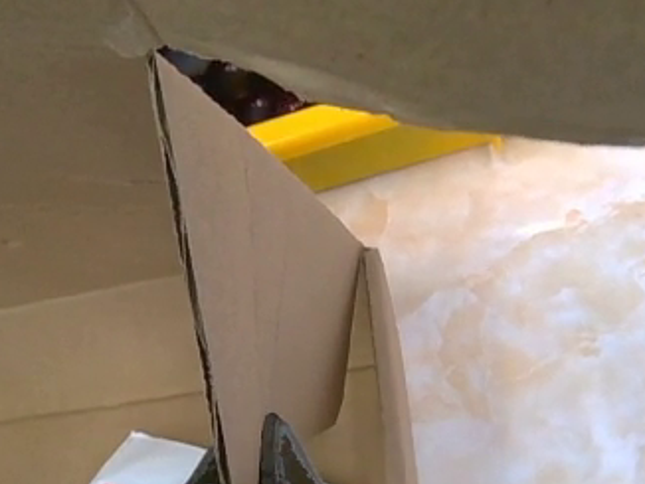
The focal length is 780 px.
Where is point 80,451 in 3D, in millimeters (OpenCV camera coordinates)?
(-96, 83, 295)

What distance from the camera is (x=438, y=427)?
0.919 ft

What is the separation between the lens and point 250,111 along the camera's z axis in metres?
0.329

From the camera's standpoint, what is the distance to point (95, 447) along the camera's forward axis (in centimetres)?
29.4

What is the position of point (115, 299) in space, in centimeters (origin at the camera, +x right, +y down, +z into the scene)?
(-6.6, 1.8, 24.6)

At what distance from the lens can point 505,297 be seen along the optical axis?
29.7cm

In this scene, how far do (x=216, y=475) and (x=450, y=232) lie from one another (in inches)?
8.57

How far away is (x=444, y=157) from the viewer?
330 mm

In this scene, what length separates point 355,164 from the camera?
0.320 metres

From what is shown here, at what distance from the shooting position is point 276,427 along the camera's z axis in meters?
0.135

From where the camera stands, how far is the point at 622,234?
0.298m

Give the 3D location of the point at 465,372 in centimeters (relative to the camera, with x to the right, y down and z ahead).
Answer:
(5.3, 4.9, 28.7)

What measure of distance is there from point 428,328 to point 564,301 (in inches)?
2.00

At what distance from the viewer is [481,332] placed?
0.292m

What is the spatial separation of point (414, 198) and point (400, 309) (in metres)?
0.049

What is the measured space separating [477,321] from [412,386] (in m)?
0.035

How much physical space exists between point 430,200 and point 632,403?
110mm
